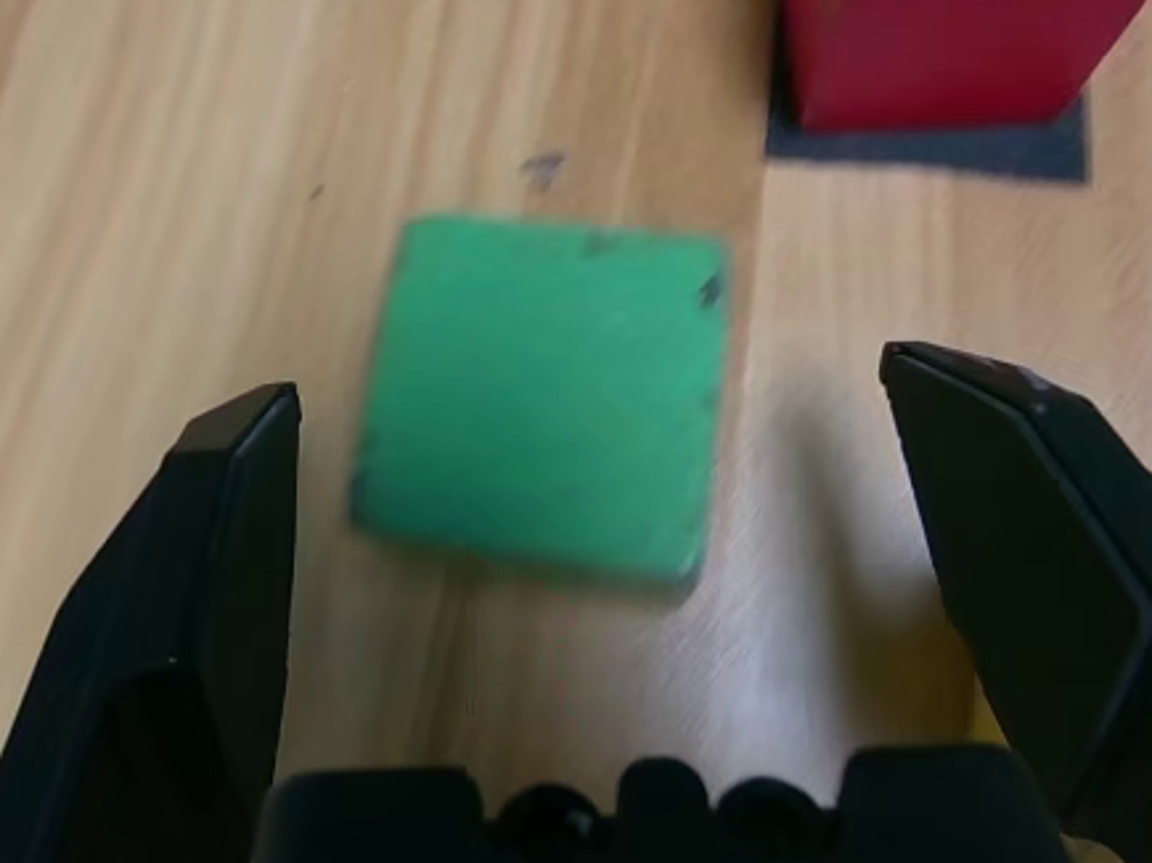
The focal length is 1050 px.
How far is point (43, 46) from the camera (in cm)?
20.1
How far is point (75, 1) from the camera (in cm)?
20.4
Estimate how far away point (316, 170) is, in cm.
18.6
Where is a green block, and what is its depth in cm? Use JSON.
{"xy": [538, 424], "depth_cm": 13.1}
